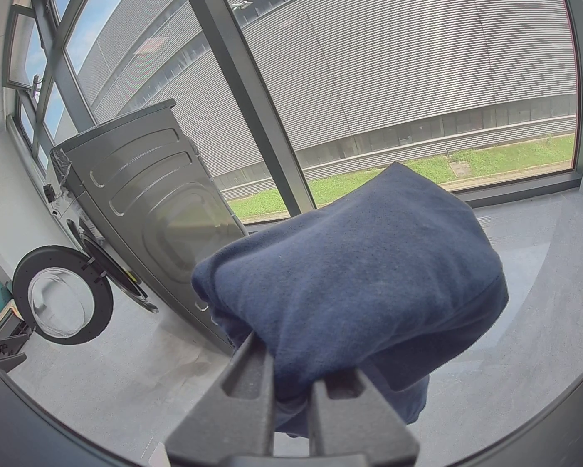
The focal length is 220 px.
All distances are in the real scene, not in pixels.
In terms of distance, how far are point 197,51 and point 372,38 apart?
758mm

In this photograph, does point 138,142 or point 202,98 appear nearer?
point 138,142

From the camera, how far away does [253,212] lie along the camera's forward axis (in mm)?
1369

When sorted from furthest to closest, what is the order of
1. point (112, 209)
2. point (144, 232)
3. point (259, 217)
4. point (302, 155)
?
point (259, 217) → point (302, 155) → point (144, 232) → point (112, 209)

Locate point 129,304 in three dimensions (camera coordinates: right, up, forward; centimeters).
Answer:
(-111.7, -53.2, 127.7)

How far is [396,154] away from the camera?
86.1cm

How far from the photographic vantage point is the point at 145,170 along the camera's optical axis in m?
0.491

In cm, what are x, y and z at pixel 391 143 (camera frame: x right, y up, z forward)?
(44.0, 37.9, 83.4)

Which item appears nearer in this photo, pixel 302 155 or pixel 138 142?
pixel 138 142

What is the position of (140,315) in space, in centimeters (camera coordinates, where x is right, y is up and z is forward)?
(-92.3, -53.5, 114.5)

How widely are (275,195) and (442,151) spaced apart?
0.879 meters

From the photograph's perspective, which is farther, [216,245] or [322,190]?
[322,190]

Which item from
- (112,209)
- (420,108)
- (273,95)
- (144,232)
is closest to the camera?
(112,209)

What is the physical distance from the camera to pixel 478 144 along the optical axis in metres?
0.707

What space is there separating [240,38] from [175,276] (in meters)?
0.924

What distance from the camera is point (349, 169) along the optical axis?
3.208ft

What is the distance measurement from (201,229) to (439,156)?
1.013 meters

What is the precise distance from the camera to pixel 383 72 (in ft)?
2.105

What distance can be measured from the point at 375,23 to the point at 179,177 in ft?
2.850

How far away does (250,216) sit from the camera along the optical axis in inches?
55.12

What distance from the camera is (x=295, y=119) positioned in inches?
34.50

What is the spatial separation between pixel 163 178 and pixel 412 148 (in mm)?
959

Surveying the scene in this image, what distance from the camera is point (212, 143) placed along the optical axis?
1.055 metres
